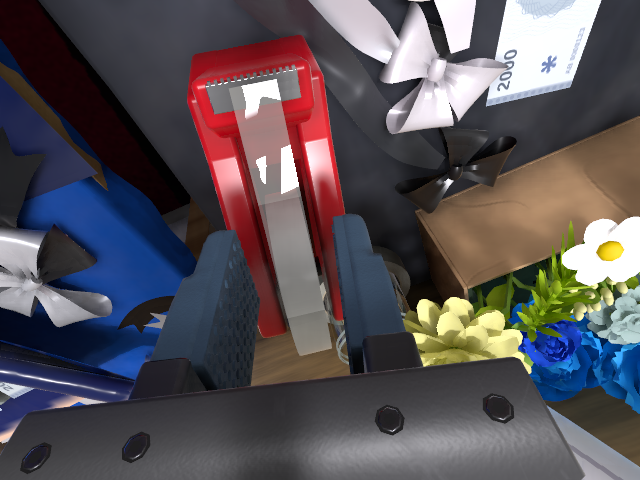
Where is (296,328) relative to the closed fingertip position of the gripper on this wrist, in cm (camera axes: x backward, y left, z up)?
(-3.3, 0.1, -3.3)

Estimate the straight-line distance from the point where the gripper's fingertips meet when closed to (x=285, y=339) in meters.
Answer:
0.297

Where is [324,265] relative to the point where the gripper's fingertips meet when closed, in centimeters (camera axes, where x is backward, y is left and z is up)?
(-6.9, -1.3, -0.6)

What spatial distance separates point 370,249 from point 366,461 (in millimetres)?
59

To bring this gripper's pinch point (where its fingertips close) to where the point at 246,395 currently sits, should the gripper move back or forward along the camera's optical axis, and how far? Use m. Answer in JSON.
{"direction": "back", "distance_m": 0.067}

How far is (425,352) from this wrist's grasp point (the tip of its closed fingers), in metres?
0.074

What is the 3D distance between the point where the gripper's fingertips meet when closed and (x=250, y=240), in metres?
0.062

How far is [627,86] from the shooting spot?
264 mm

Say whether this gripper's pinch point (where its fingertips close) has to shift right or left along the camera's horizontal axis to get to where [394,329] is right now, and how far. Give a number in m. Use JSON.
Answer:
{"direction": "right", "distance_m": 0.027}

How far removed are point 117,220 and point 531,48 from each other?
31.1cm

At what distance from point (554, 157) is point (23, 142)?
1.249 feet

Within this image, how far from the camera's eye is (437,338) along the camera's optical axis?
0.469 ft

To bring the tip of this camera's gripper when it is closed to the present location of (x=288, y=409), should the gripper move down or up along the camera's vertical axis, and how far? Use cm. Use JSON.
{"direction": "down", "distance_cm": 2.1}

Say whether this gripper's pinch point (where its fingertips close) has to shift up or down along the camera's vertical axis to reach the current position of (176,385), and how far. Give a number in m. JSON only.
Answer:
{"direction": "down", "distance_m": 0.022}

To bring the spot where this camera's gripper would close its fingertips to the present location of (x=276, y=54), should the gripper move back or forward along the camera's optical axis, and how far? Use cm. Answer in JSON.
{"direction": "forward", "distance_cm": 4.4}

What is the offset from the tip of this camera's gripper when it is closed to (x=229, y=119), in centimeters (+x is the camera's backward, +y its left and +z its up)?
(-0.9, 2.6, 5.7)

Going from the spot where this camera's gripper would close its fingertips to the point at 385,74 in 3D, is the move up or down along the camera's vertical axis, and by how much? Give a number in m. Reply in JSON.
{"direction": "up", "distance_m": 0.108}

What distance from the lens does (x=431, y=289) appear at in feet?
1.258

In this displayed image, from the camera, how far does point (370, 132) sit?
0.242 meters

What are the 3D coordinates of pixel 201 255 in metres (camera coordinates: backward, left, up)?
(-0.110, 0.037, -0.005)
